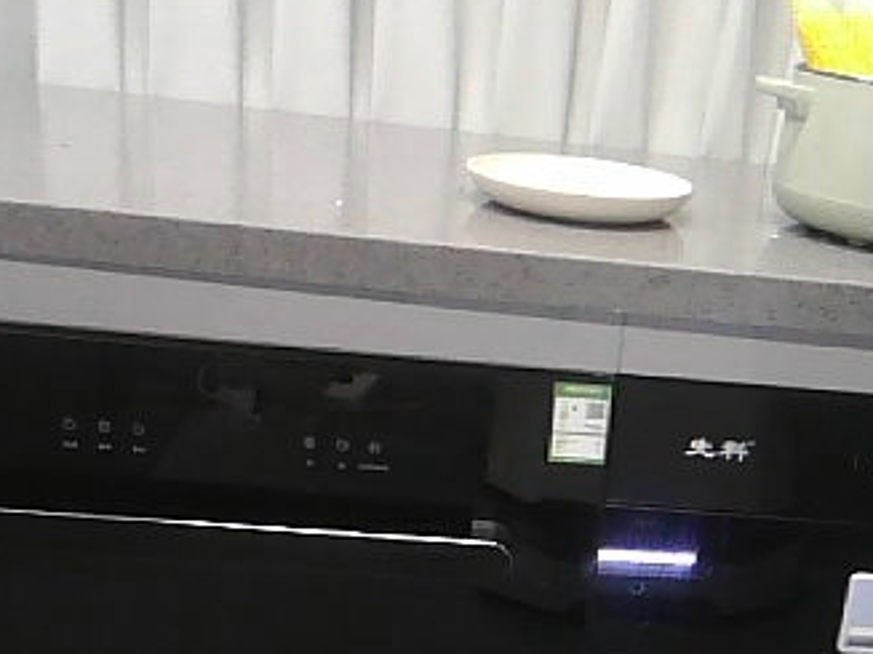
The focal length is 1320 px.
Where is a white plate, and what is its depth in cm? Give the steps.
Location: (599, 204)
Edges: (472, 175), (681, 200)
Size in pixels = sqrt((681 - 472)^2 + (200 - 175)^2) = 210 px
Actual size: about 18.1 cm
Depth = focal length * actual size / size in pixels = 1320 * 18.1 / 210 = 113.8 cm
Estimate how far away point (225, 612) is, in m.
1.06
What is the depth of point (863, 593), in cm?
110.4
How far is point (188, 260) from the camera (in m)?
0.96
